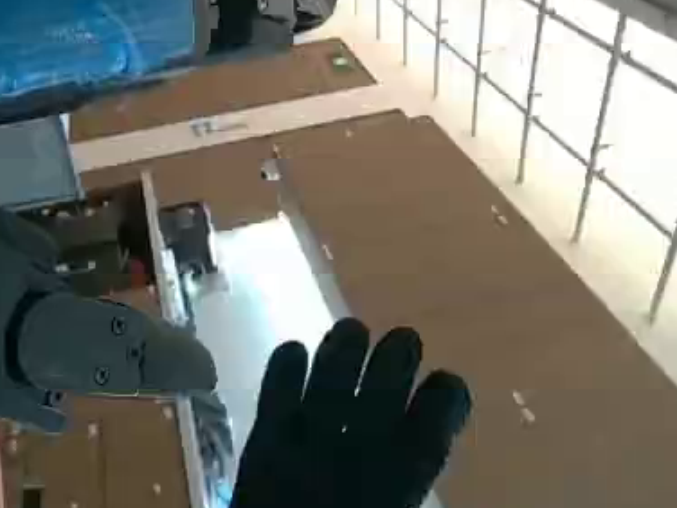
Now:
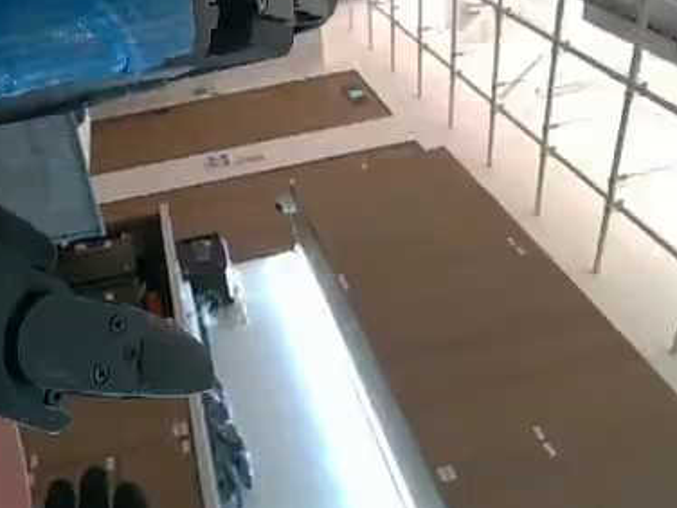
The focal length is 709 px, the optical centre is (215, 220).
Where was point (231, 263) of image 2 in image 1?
[214, 231]
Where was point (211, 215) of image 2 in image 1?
[194, 182]
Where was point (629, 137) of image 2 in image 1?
[612, 106]
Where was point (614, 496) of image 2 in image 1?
[590, 459]
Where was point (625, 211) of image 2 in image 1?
[606, 180]
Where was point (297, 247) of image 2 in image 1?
[282, 215]
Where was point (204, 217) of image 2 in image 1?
[186, 184]
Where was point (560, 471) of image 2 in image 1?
[540, 438]
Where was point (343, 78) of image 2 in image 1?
[327, 46]
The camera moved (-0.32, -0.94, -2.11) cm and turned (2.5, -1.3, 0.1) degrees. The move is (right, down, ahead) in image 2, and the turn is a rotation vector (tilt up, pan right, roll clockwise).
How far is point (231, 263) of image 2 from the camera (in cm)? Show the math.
In image 1: (214, 231)
Lens distortion: small
With the camera's turn undone = (214, 231) rotated by (-2.5, 1.3, -0.1) degrees = (230, 262)
Shift in x = 230 - 231 = -1 px, too small to triangulate
Estimated depth ≈ 339.7 cm
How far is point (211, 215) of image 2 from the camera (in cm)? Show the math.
In image 1: (194, 182)
Lens distortion: small
With the camera's turn undone = (194, 182) rotated by (-2.5, 1.3, -0.1) degrees = (210, 213)
Shift in y = 213 - 215 = -2 px, too small to triangulate
Estimated depth ≈ 383.4 cm
